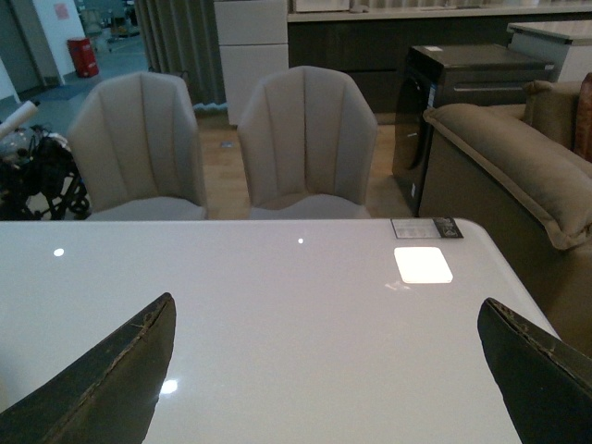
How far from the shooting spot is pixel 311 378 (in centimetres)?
49.3

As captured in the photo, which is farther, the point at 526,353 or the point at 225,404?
the point at 225,404

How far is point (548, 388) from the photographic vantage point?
0.248 ft

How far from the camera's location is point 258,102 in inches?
46.03

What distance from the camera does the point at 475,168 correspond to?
4.605 feet

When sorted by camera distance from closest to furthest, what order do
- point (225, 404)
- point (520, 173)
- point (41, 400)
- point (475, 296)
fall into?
point (41, 400), point (225, 404), point (475, 296), point (520, 173)

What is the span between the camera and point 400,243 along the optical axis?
0.758 metres

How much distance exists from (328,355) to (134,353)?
482 mm

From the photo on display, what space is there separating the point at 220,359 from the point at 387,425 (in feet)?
0.774

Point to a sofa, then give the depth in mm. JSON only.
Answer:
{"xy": [518, 177], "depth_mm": 1160}

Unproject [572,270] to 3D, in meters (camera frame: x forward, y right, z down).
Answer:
(0.974, 0.736, 0.118)

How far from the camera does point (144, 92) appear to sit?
1223 millimetres

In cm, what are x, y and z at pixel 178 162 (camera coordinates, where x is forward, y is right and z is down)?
(130.2, -41.5, -22.7)

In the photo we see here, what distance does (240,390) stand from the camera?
0.477 m

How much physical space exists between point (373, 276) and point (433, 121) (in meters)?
1.298

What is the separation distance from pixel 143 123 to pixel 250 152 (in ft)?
1.273

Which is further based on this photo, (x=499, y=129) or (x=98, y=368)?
(x=499, y=129)

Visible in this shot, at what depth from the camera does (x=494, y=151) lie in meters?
1.296
